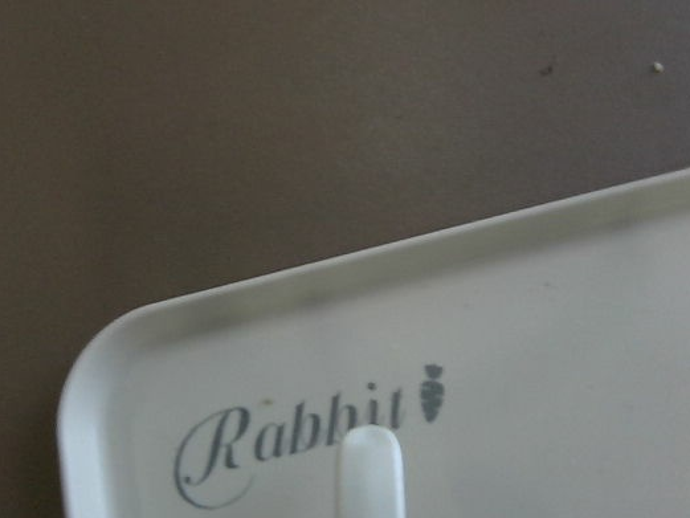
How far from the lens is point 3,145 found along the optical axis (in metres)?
0.23

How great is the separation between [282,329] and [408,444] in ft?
0.17

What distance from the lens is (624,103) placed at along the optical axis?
0.22 meters

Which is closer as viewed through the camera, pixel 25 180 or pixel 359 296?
pixel 359 296

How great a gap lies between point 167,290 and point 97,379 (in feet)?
0.12

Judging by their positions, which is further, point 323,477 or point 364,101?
point 364,101

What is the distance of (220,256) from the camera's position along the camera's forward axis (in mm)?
209

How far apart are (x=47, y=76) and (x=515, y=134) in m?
0.18

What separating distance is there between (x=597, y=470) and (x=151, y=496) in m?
0.13

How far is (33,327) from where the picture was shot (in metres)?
0.20

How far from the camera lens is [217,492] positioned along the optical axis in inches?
7.11

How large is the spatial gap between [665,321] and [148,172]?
179mm

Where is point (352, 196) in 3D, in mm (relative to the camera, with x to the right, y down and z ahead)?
(3, -22, 213)

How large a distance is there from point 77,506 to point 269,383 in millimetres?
66

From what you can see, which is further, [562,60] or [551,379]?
[562,60]

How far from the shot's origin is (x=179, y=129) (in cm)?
22.8

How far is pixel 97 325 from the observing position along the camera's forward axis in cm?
20.4

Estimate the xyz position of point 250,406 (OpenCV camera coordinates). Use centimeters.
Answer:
(-2.9, 4.6, 18.9)

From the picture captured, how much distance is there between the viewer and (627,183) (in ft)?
0.68

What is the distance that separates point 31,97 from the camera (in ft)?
0.78

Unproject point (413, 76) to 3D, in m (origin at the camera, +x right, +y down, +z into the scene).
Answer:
(0.025, -0.067, 0.228)
